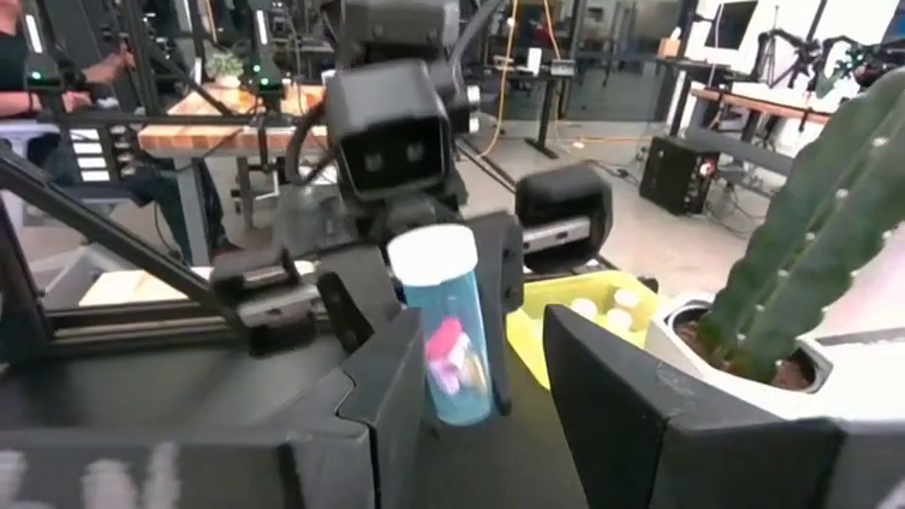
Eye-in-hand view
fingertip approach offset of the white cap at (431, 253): 1 in
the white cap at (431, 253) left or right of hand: left
